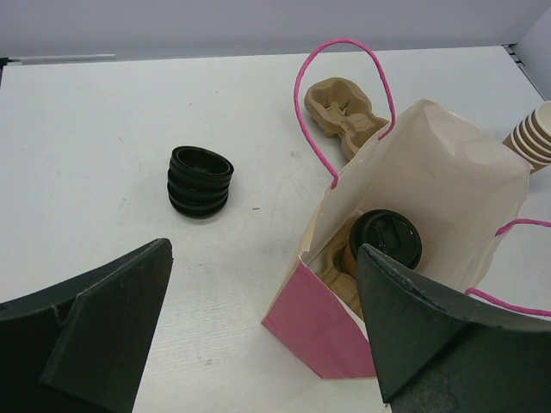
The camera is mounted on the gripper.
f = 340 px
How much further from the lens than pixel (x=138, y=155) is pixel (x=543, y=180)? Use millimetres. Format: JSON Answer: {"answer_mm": 91}
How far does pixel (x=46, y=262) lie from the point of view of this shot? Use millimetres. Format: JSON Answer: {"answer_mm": 459}
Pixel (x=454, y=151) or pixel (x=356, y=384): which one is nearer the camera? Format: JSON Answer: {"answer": "pixel (x=454, y=151)"}
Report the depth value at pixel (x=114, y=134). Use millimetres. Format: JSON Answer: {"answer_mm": 567}
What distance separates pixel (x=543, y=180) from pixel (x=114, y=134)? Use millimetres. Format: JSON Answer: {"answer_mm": 798}
